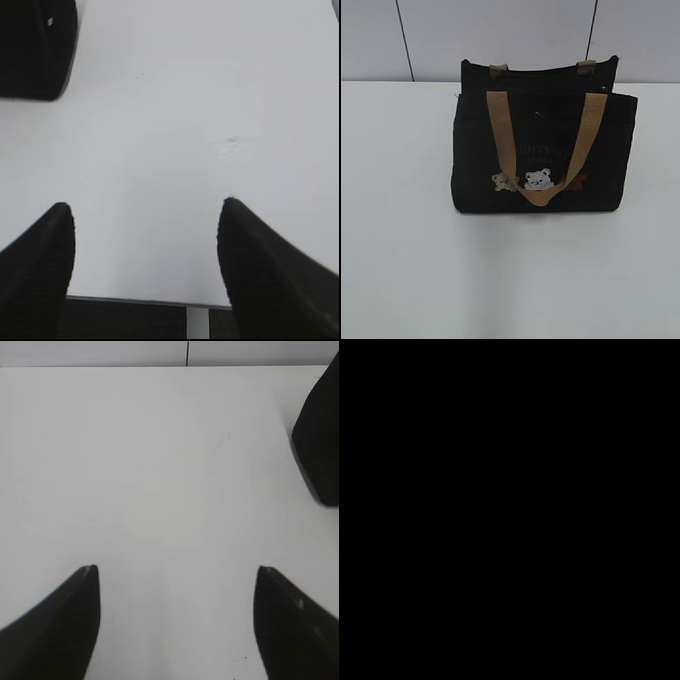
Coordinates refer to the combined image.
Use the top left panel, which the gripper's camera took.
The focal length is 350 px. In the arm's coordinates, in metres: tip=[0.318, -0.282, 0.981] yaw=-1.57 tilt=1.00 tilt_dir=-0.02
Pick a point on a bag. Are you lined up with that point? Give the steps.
Bag: pixel (17, 49)
Going straight down, the gripper lands at: (135, 323)
Offset right in the image ≈ -0.137 m
Offset up in the image ≈ 0.274 m
Image right, in the arm's axes = (cos(yaw), sin(yaw)) = (cos(-1.57), sin(-1.57)) = (0.001, -1.000)
Image up, in the arm's axes = (-sin(yaw), cos(yaw)) = (1.000, 0.001)
Move = offset right * image right + offset up * image up = -0.137 * (0.001, -1.000) + 0.274 * (1.000, 0.001) = (0.274, 0.137) m
New position = tip + move = (0.318, -0.282) + (0.274, 0.137) = (0.592, -0.145) m
Distance to move = sqrt(0.274^2 + 0.137^2) = 0.306 m
Lined up (within 0.02 m)? 0.306 >= 0.02, so no
